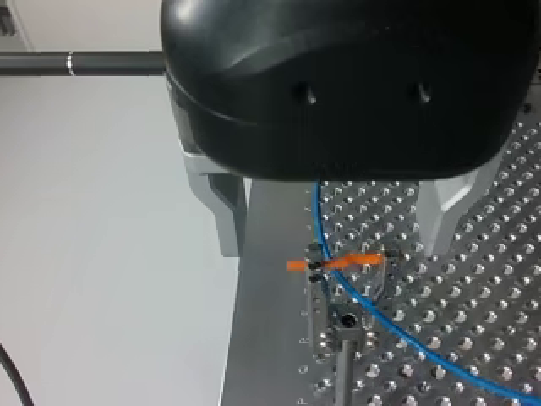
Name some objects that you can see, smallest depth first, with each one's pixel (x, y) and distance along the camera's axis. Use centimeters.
- metal clamp fixture: [333, 327]; 20.5 cm
- black metal rod: [347, 352]; 21.7 cm

